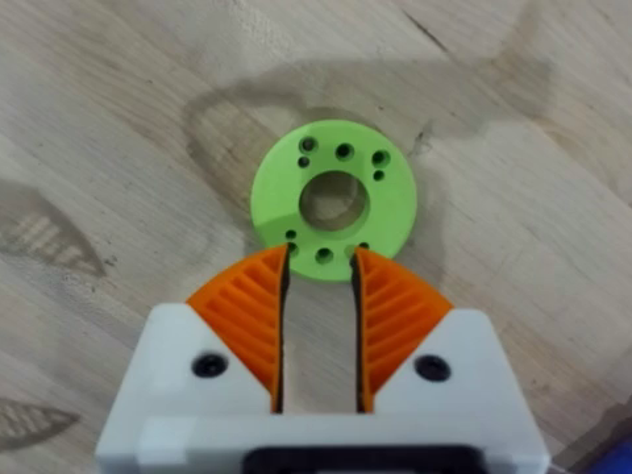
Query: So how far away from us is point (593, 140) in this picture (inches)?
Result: Somewhere near 10.5 in.
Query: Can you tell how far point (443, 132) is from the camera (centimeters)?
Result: About 26.4 cm.
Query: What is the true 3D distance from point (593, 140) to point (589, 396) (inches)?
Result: Close to 6.5 in.
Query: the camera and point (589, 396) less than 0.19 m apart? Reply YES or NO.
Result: NO
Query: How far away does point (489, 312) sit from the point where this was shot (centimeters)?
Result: Roughly 29.6 cm.
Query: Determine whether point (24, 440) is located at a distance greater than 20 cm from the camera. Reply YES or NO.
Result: YES
